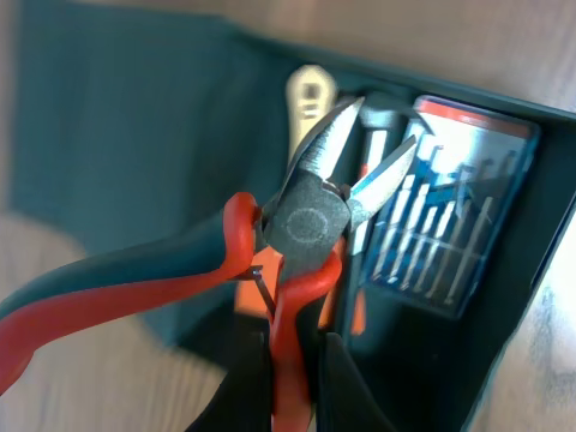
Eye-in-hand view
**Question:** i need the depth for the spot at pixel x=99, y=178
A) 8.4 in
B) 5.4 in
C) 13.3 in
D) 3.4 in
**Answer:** C

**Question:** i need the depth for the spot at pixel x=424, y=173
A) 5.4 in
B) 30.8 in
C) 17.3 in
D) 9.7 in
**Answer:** D

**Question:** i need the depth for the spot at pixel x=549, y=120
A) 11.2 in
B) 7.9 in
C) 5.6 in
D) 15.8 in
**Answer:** B

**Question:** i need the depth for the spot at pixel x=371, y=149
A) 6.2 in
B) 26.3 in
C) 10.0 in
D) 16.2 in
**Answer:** C

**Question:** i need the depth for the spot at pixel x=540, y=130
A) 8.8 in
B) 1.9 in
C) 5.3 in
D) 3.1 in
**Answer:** A

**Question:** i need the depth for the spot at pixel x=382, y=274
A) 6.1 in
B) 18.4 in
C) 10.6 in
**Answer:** C

